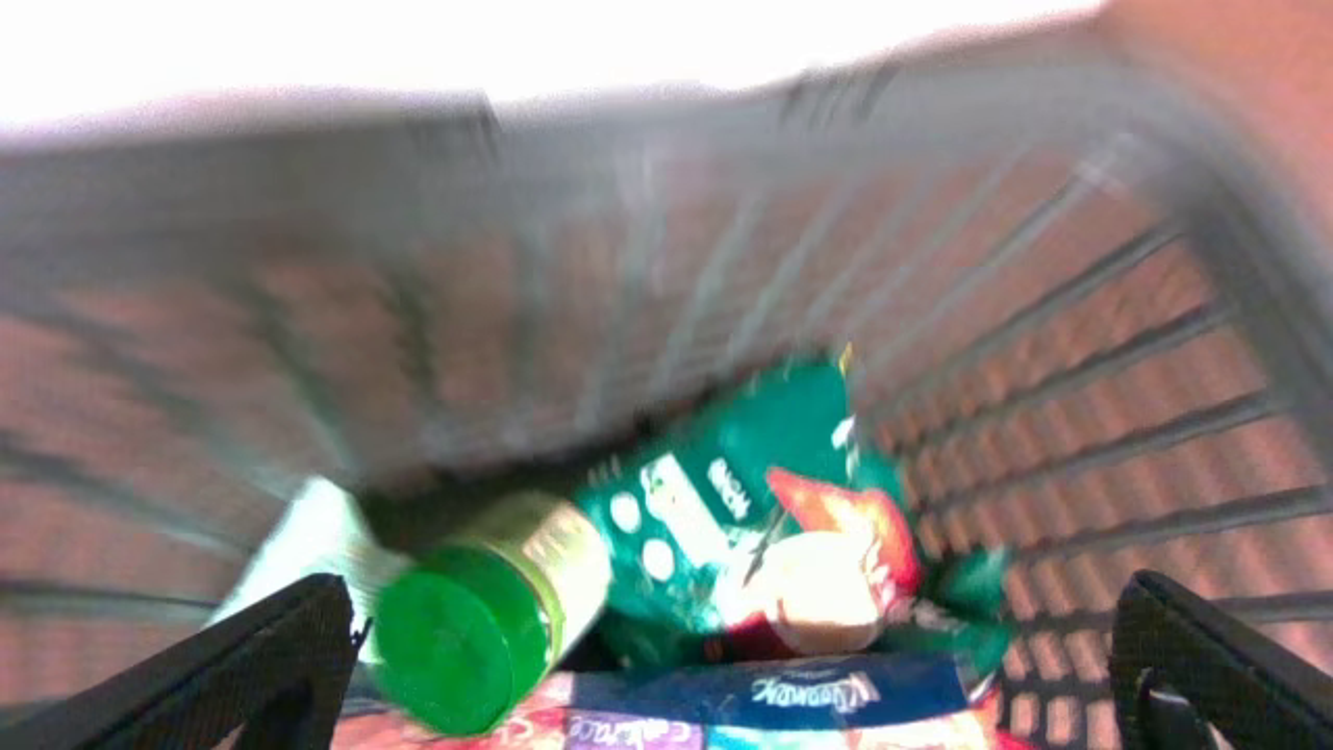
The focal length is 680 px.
Would the NumPy slice img[:, img.shape[1] // 2:] include the green lid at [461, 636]?
a: no
b: yes
Answer:
a
Reading the photo right to left like a line of Arabic text, do you come to the green lid after or before the photo's centre?
a: after
b: before
Answer:
a
